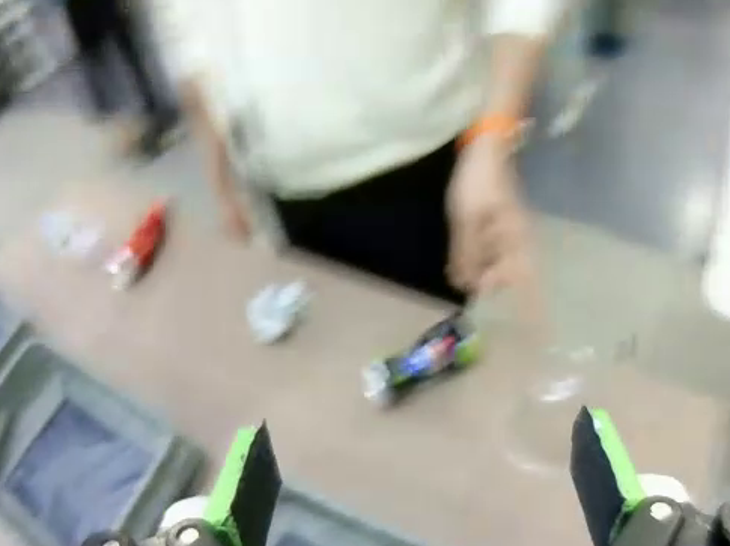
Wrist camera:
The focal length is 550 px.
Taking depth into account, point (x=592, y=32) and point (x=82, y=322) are 304 centimeters apart.
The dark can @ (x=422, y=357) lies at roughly 55 centimeters from the camera.
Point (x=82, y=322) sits 74 centimeters from the camera.
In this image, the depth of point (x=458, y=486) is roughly 49 centimeters.
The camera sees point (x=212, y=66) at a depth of 66 centimeters.
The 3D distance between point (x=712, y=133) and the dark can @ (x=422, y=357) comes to 238 centimeters.
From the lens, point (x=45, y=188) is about 284 centimeters away.
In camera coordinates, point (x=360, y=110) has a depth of 64 centimeters.
